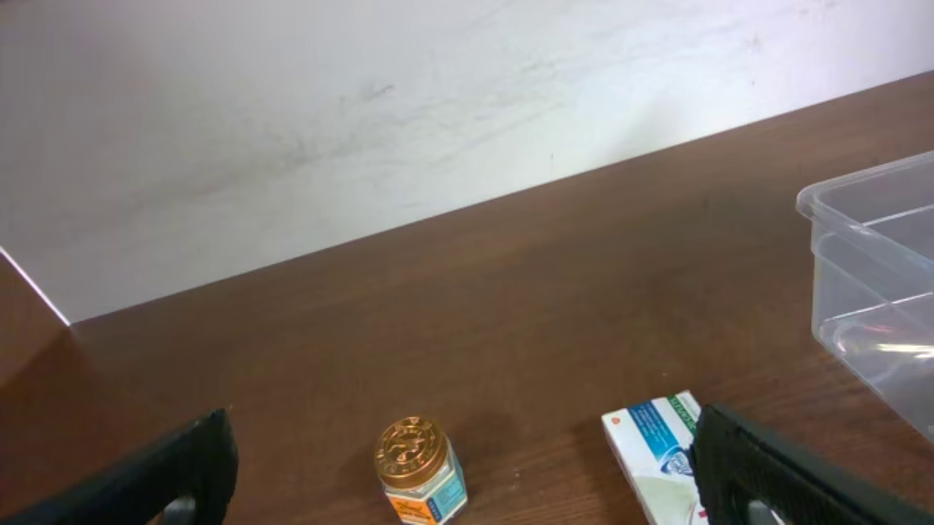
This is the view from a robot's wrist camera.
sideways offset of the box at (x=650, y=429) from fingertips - right by 3.7 inches
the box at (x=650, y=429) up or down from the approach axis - down
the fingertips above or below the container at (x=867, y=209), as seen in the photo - below
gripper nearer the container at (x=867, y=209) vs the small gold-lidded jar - the small gold-lidded jar
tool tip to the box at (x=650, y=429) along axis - 4.4 inches
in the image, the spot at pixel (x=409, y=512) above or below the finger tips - below
